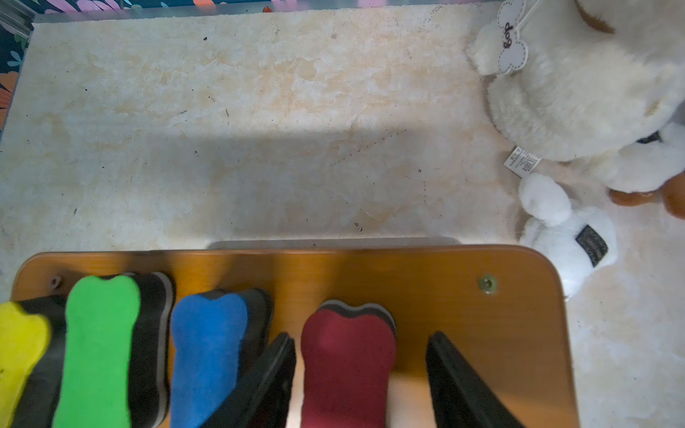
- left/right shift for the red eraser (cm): left by 0.2
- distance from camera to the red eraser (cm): 8.9
